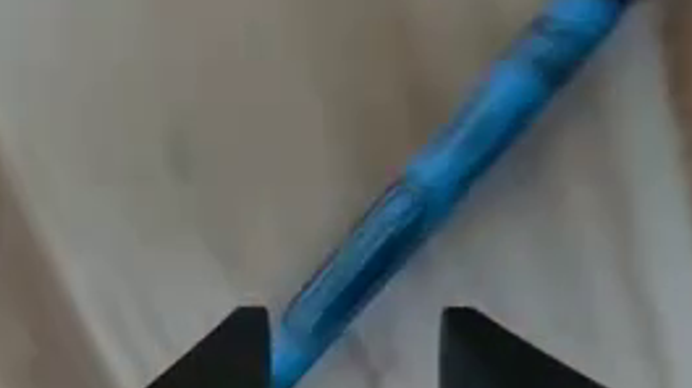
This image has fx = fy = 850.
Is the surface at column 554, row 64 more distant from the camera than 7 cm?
yep
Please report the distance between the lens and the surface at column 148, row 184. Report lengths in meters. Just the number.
0.114
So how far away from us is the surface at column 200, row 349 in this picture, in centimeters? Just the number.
8.8
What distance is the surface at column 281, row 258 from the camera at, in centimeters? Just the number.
12.0
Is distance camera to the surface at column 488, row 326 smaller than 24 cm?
yep
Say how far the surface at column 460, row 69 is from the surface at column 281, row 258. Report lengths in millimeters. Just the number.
36
